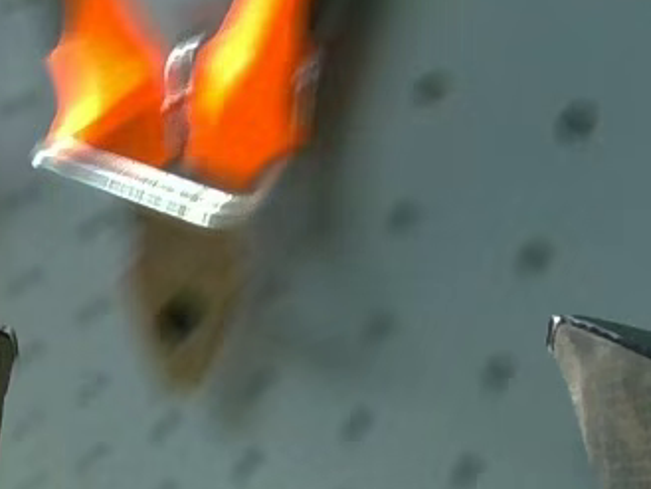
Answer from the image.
Query: What's the depth to the spot at pixel (214, 355) (centimeters)? A rough figure will do.
Result: 19 cm
Query: Could you work out the distance between the spot at pixel (333, 353) and the spot at pixel (214, 355) (centimeters)? A rough figure will do.
Result: 3 cm
Query: How far does the camera sit from the spot at pixel (272, 452) (centimeters)? A rough figure will do.
Result: 19 cm
